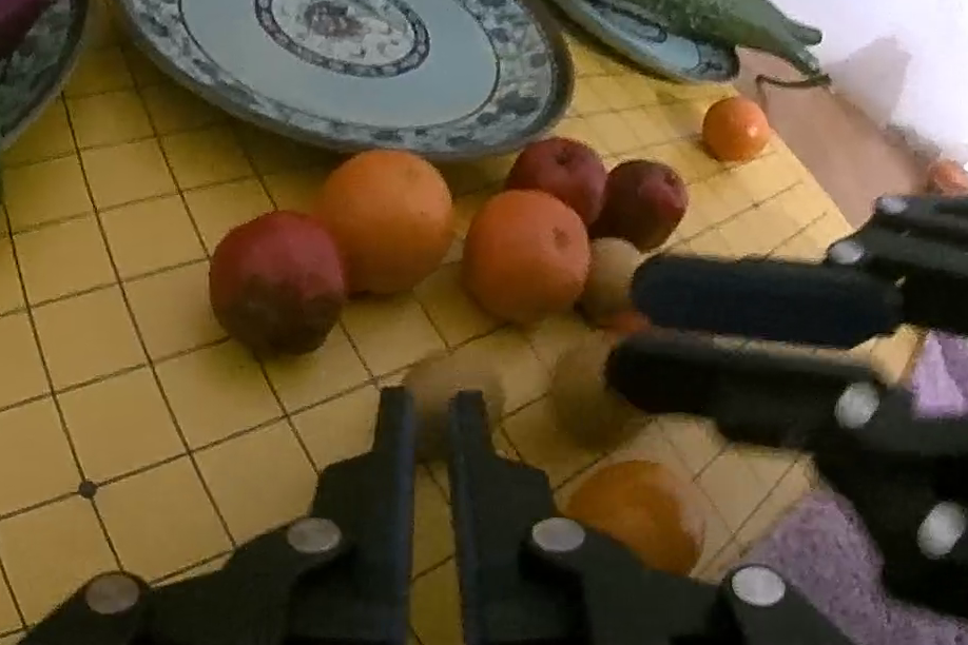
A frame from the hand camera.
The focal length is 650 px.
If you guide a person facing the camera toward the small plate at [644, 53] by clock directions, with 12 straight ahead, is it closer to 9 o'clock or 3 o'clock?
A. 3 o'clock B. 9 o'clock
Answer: B
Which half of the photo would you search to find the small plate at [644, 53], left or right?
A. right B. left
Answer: A
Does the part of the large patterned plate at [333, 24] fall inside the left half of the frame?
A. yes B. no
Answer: A
